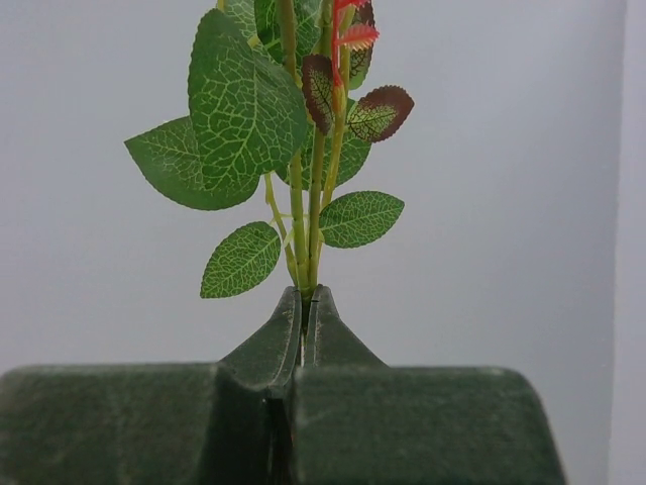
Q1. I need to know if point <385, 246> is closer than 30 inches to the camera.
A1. Yes.

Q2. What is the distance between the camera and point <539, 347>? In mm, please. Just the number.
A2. 579

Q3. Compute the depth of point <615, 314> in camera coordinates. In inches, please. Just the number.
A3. 22.1

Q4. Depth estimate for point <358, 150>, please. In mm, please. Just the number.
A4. 141

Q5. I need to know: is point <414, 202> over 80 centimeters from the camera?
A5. No.

